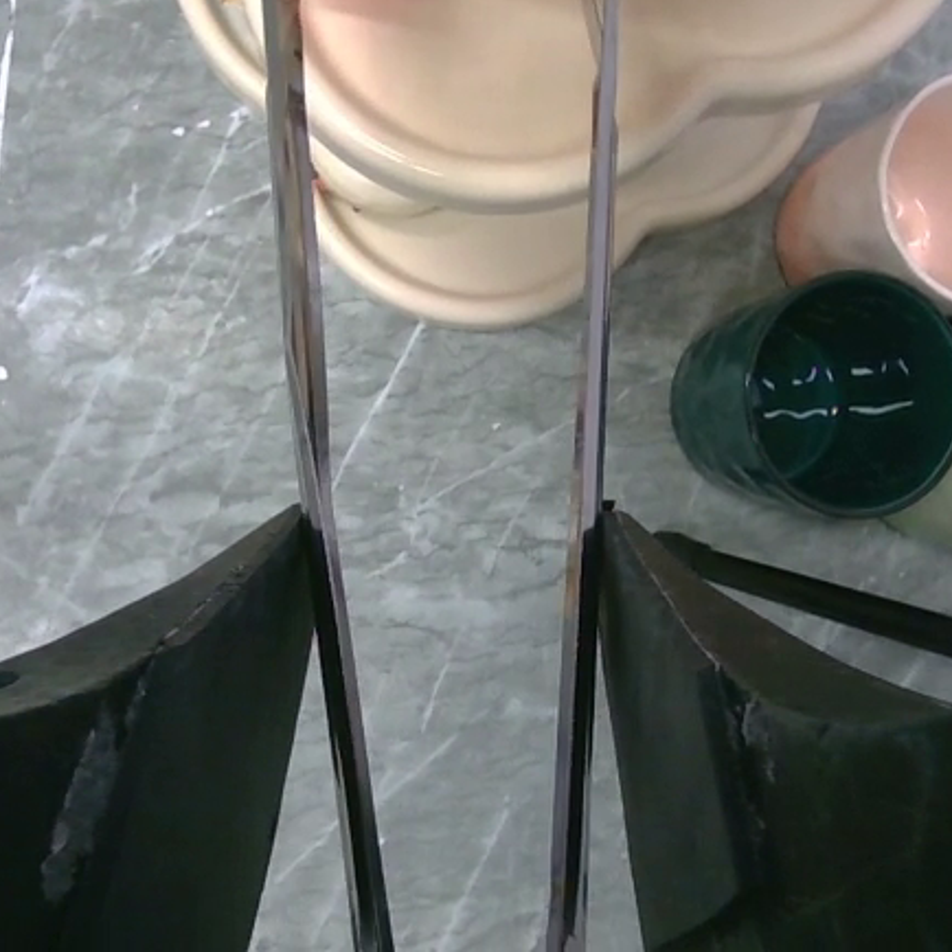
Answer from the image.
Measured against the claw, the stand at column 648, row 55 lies right.
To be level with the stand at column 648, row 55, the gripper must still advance 15.1 cm.
